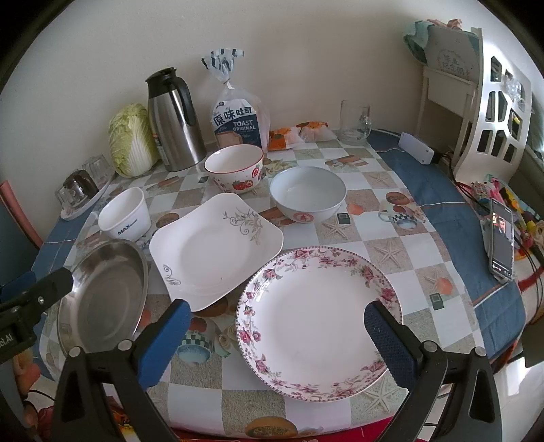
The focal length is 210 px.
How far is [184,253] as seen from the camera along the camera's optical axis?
29.9 centimetres

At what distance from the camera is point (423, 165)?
0.434 metres

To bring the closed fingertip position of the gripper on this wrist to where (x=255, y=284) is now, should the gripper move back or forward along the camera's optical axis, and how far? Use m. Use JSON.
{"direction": "forward", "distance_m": 0.108}

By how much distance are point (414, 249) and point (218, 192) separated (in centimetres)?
37.2

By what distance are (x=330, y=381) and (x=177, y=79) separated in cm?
58.1

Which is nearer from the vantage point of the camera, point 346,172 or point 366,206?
point 366,206

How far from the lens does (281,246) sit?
0.259m

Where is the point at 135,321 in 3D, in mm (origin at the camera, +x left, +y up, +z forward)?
(172, -100, 200)

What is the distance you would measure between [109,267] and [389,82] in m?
0.877

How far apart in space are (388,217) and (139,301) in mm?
423

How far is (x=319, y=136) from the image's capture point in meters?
0.506

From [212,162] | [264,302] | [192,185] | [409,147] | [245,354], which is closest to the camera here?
[245,354]

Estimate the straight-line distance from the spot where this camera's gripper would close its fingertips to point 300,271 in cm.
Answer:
13.5

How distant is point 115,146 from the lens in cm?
39.3

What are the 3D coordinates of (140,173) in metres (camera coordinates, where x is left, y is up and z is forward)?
(0.389, 0.191, 0.488)

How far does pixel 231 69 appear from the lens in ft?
1.305

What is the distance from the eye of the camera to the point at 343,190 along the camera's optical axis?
0.295 meters

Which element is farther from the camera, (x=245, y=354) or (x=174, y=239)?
(x=174, y=239)

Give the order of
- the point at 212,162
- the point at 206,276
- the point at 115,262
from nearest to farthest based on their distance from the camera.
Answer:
1. the point at 206,276
2. the point at 115,262
3. the point at 212,162

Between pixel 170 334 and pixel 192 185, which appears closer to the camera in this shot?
pixel 170 334

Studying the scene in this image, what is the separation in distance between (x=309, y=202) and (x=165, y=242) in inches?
9.36

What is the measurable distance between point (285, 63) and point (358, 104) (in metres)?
0.236

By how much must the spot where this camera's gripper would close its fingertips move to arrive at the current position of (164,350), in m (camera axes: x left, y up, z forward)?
(0.049, -0.011, -0.058)

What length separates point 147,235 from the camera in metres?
0.345

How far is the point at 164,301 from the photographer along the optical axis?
25.4 cm

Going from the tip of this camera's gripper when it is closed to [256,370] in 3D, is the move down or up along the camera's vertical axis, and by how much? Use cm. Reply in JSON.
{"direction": "down", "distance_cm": 8.8}

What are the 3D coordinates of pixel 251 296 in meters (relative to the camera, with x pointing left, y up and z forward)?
(0.028, -0.065, 0.230)
